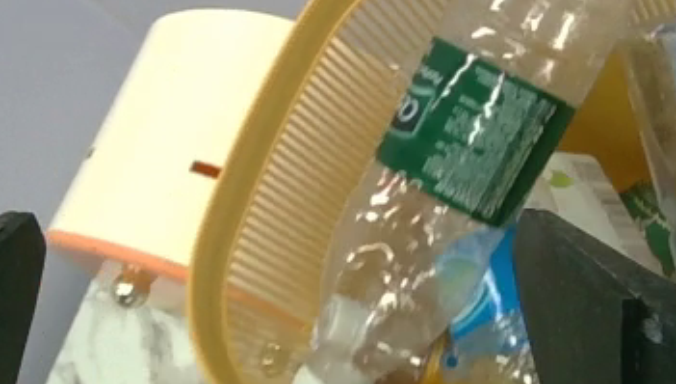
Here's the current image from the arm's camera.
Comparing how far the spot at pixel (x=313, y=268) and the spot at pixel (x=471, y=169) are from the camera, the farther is the spot at pixel (x=313, y=268).
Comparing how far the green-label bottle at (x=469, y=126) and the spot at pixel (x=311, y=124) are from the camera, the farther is the spot at pixel (x=311, y=124).
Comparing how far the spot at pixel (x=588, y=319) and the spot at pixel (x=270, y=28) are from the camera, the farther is the spot at pixel (x=270, y=28).
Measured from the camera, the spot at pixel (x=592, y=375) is 11.3 centimetres away.
